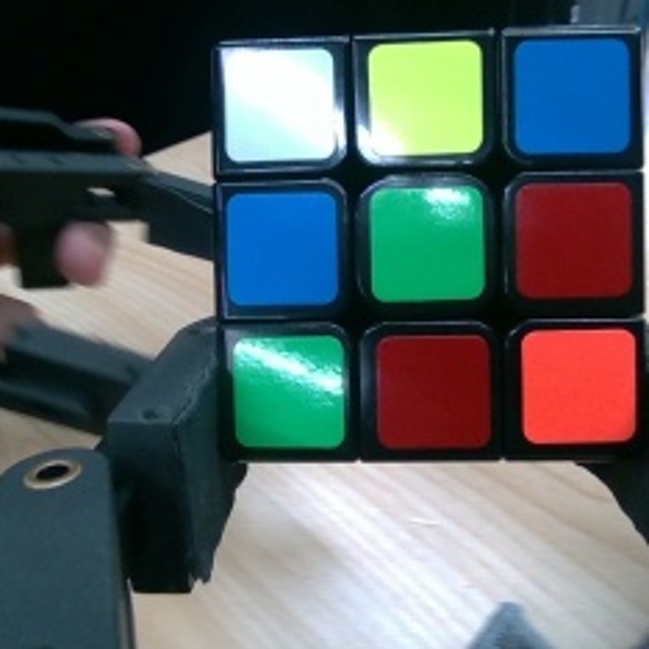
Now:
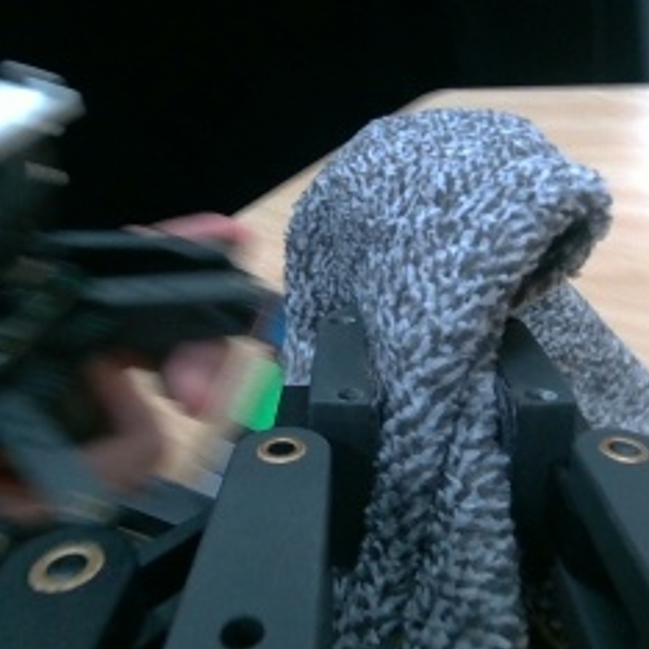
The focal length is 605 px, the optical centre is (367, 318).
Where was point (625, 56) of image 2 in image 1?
hidden
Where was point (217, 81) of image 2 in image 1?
[115, 21]
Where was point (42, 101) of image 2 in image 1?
out of view
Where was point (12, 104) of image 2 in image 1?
out of view
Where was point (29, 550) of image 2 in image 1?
on the gripper
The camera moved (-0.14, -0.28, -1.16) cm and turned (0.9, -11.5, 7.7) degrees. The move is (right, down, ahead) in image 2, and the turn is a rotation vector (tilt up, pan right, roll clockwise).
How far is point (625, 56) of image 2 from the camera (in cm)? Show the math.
Match in image 1: hidden, so can't triangulate
Depth ~ 132.7 cm
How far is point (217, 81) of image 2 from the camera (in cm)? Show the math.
Match in image 1: (115, 21)
Lens distortion: small
With the camera's turn undone = (115, 21) rotated by (-0.9, 11.5, -7.7) degrees = (216, 77)
Shift in y = 77 - 81 = -4 px, too small to triangulate
Depth ~ 105.0 cm
